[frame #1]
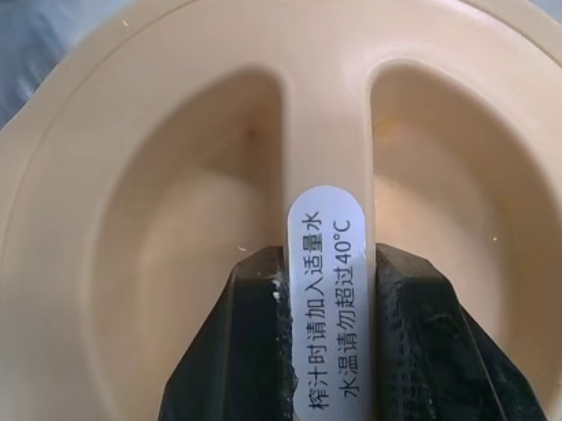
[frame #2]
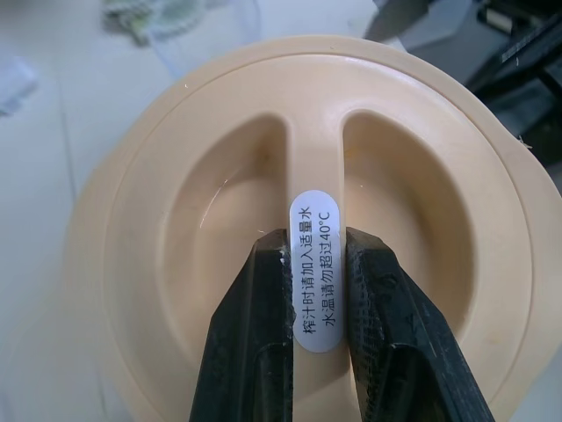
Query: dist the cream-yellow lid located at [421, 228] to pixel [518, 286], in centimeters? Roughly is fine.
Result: approximately 3cm
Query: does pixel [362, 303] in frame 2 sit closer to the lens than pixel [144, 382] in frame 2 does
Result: yes
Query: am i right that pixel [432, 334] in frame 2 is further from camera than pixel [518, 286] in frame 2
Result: no
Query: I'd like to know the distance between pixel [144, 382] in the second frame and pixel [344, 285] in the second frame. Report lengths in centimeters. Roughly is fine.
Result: approximately 6cm
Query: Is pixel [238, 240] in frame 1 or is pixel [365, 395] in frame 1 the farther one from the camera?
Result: pixel [238, 240] in frame 1
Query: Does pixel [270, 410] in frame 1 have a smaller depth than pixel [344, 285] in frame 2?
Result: yes
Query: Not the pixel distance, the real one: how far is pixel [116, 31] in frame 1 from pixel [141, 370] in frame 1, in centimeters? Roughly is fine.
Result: approximately 7cm
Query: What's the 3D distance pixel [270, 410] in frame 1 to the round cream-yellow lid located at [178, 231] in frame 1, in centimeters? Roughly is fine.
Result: approximately 6cm
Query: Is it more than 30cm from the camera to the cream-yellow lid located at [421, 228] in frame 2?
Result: no
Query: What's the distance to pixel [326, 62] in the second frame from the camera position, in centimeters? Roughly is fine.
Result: approximately 11cm
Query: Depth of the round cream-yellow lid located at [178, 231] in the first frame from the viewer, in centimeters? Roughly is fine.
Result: approximately 11cm
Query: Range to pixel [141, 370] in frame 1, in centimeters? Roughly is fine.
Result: approximately 10cm
